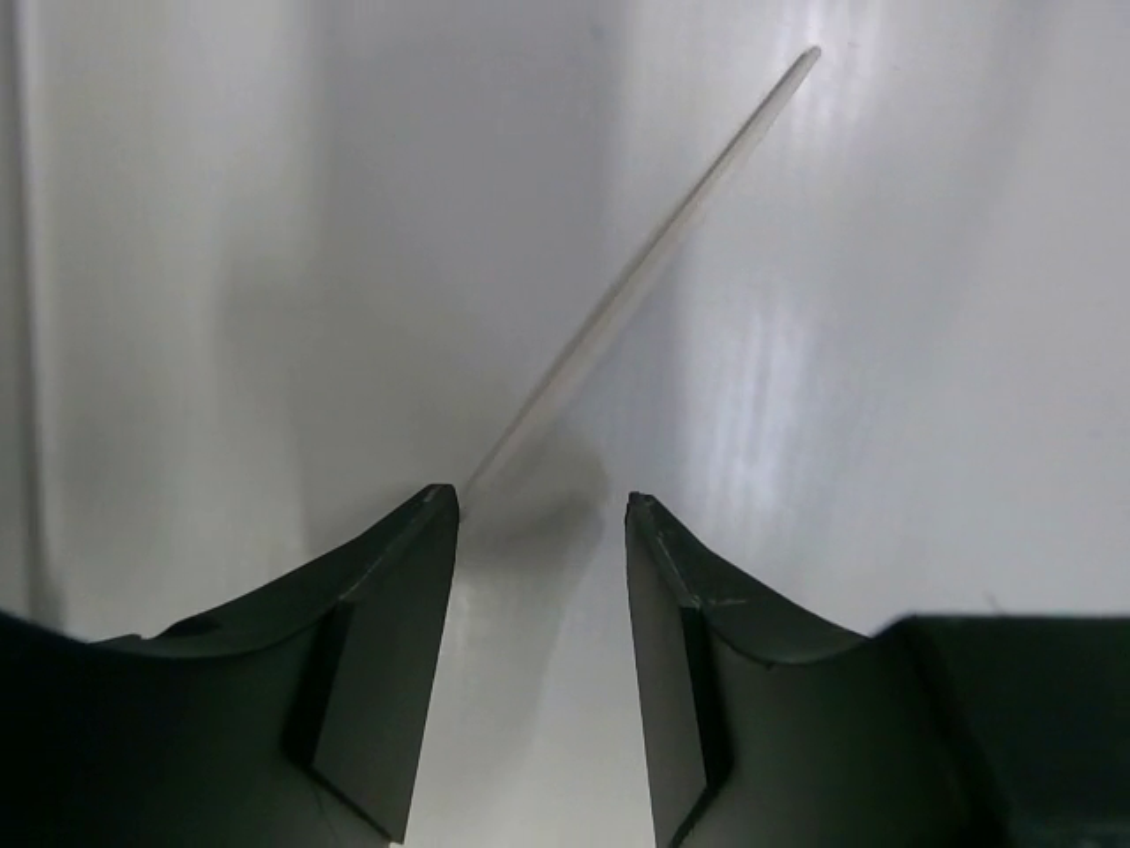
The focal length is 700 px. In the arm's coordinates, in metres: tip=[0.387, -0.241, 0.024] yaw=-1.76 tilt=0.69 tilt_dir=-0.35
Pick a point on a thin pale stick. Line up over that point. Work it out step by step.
Thin pale stick: pixel (597, 334)
Spot straight below the gripper: (533, 495)
Offset right in the picture ≈ 0.013 m
Offset up in the picture ≈ 0.036 m
Picture right, in the arm's axes = (cos(yaw), sin(yaw)) = (cos(-1.76), sin(-1.76)) = (-0.188, -0.982)
Picture up, in the arm's axes = (-sin(yaw), cos(yaw)) = (0.982, -0.188)
Move = offset right * picture right + offset up * picture up = 0.013 * (-0.188, -0.982) + 0.036 * (0.982, -0.188) = (0.033, -0.020) m
Goal = tip + move = (0.387, -0.241) + (0.033, -0.020) = (0.420, -0.261) m
Distance to move = sqrt(0.033^2 + (-0.020)^2) = 0.039 m
Lined up before moving (within 0.02 m)? 0.039 >= 0.02, so no
